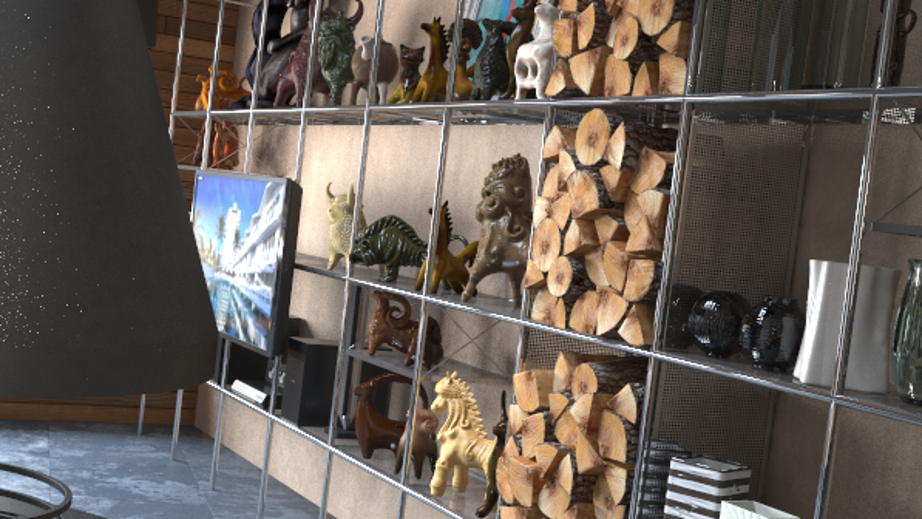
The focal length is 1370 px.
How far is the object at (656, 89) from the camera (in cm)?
332.9
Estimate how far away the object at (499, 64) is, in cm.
399.9
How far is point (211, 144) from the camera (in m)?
6.400
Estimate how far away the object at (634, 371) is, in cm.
337.4
